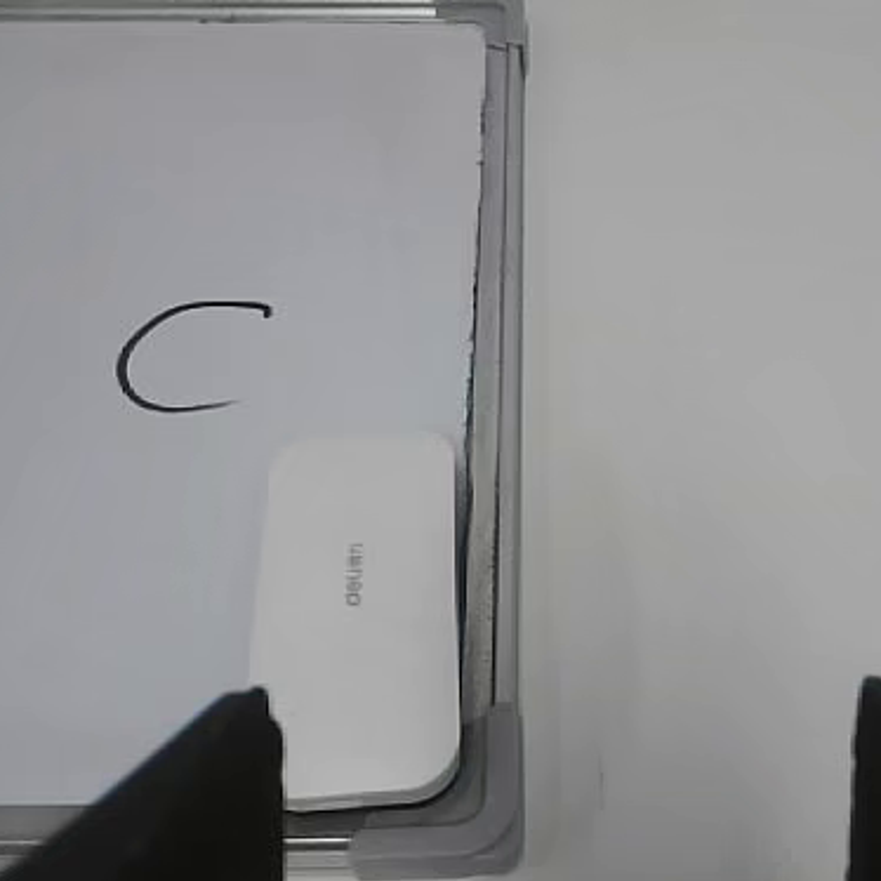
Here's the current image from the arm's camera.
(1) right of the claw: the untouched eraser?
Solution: Nope
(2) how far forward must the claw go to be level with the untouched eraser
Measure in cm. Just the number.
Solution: 20.4
